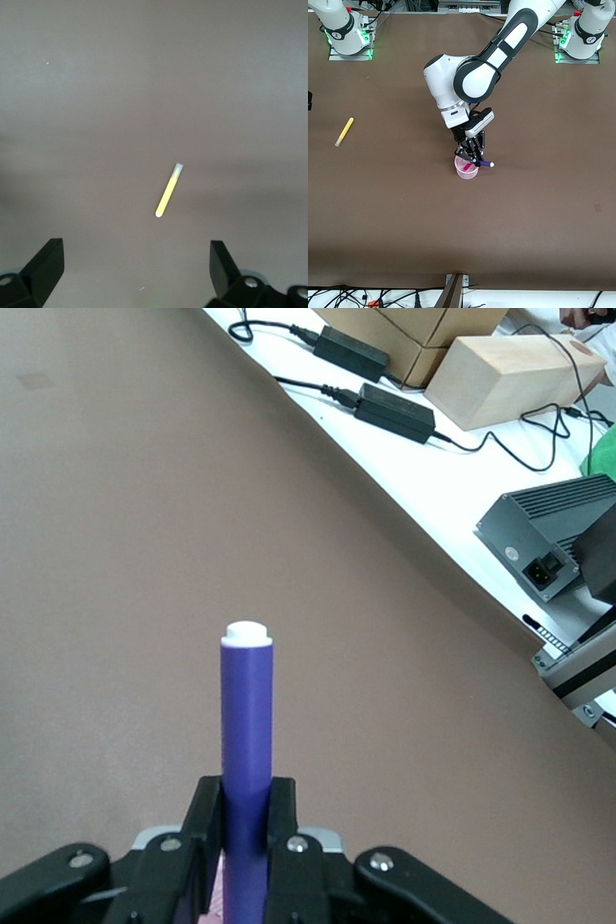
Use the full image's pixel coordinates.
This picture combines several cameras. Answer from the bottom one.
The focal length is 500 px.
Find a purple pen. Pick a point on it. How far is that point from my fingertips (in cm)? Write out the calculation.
Where the fingertips would meet: pixel (245, 809), depth ≈ 16.4 cm
Purple pen: pixel (247, 761), depth ≈ 14.6 cm
Forward = object depth − fingertip depth = 14.6 − 16.4 = -1.8 cm
Right of the fingertips ≈ 0.2 cm
Down from the fingertips ≈ -2.1 cm
Total distance = √(forward² + right² + down²) = √((-1.8)² + 0.2² + (-2.1)²) = 2.8 cm
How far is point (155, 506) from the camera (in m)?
0.426
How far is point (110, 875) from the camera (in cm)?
11.2
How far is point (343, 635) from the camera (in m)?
0.408
